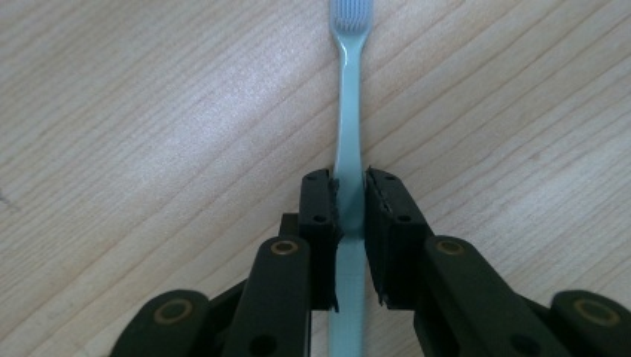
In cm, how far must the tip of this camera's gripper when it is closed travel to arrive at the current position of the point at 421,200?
2.8

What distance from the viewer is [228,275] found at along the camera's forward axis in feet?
0.40

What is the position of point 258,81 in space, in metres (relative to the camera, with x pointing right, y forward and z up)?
(-0.019, 0.108, 0.033)

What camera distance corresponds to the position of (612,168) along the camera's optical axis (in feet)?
0.36

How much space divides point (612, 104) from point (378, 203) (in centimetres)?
9.1

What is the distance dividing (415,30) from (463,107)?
30 millimetres

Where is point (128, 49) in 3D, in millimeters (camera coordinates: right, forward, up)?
(-62, 107, 43)

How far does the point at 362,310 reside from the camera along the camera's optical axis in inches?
3.99

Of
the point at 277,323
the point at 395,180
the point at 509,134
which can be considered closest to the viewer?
the point at 277,323

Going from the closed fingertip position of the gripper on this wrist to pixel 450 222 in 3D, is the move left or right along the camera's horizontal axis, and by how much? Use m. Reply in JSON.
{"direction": "right", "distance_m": 0.039}

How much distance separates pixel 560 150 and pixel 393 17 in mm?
72

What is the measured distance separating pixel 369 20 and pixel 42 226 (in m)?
0.14

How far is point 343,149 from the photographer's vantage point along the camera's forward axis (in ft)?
0.33

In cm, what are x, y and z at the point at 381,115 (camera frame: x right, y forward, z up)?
(2.2, 10.9, 2.1)

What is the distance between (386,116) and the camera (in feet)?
0.36

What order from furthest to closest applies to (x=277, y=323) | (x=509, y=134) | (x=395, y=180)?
(x=509, y=134) → (x=395, y=180) → (x=277, y=323)

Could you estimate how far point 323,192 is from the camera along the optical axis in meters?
0.09

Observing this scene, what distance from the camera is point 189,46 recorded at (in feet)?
0.35

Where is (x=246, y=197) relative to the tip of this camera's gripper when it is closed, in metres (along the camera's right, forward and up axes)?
(-0.034, 0.002, 0.001)

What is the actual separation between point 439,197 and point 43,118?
141 millimetres

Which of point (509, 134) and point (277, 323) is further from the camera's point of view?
point (509, 134)

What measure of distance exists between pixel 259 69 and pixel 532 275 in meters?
0.12

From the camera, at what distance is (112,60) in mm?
107

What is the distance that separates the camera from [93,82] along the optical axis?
0.358ft

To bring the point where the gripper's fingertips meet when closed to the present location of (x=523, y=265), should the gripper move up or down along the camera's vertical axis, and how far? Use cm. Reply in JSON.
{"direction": "down", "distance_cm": 2.4}

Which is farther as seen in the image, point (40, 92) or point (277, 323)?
point (40, 92)
